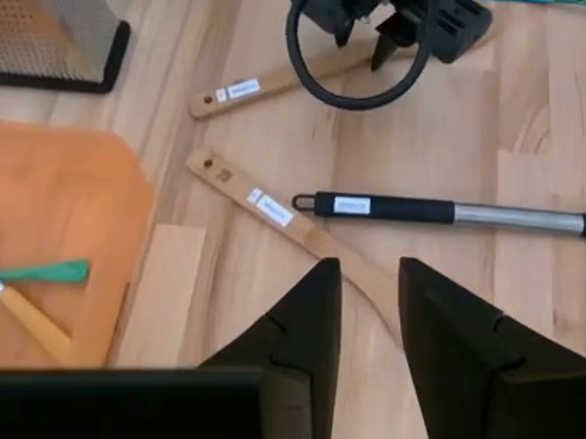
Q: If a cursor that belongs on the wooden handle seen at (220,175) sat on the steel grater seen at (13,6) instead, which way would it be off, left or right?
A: Left.
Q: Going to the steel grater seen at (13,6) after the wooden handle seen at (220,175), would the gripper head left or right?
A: Left.
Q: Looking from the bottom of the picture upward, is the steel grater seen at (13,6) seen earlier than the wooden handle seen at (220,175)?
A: No.
